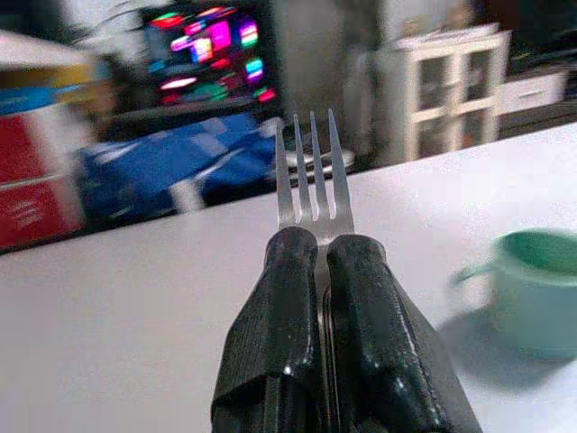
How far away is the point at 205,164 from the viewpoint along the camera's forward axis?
65.9 cm

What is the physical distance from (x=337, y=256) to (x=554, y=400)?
0.28 metres

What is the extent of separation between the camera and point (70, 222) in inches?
25.08

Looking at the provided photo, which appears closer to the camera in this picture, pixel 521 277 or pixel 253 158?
pixel 521 277

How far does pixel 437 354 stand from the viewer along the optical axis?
0.206 feet

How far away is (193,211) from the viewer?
25.30 inches

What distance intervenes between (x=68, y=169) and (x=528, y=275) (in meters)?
0.70

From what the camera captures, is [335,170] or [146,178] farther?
[146,178]

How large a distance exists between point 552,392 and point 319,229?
0.27 metres

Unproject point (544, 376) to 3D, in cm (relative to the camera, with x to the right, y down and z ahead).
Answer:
(19.3, 12.3, 27.6)

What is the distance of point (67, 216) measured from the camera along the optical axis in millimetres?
631

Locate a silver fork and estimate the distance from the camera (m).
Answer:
(315, 225), 0.120 m

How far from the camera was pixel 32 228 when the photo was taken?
2.009 ft

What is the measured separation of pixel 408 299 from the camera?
7.2cm

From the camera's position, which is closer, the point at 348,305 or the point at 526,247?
the point at 348,305

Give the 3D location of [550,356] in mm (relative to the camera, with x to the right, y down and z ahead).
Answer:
(209, 114, 292)

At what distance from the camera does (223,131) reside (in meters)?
0.70
